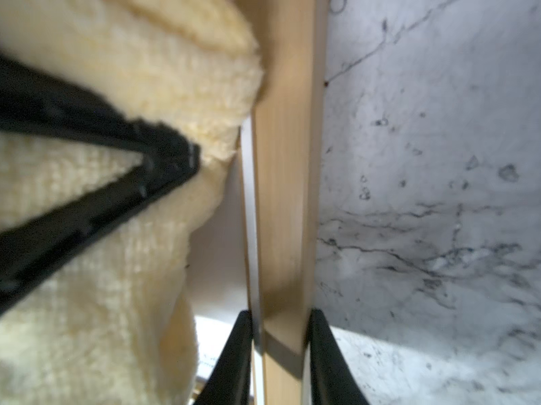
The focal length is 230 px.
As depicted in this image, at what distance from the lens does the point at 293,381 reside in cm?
9.1

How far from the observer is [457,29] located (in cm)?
5.3

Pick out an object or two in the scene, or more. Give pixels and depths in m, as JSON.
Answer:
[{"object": "bunched pale-yellow cloth", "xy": [106, 280], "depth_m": 0.057}]

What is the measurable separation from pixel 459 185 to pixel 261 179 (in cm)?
5.8

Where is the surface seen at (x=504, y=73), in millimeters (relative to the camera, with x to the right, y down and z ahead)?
(58, -30, 52)

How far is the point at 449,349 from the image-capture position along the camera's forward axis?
8.0cm

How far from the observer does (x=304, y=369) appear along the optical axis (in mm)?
88

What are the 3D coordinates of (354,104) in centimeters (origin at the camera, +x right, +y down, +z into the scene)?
(2.5, -2.7, 6.6)

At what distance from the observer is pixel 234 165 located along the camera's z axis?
7.9 cm

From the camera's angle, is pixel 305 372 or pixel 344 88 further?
pixel 305 372

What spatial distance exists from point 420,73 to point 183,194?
0.072m

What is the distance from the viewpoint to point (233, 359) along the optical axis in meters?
0.070

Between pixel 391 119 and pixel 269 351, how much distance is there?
8.8 cm

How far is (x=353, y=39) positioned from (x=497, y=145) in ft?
0.155

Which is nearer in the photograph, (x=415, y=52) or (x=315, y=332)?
(x=415, y=52)

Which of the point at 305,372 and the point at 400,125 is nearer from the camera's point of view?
the point at 400,125

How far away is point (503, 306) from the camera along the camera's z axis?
69 mm

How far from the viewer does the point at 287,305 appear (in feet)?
0.260
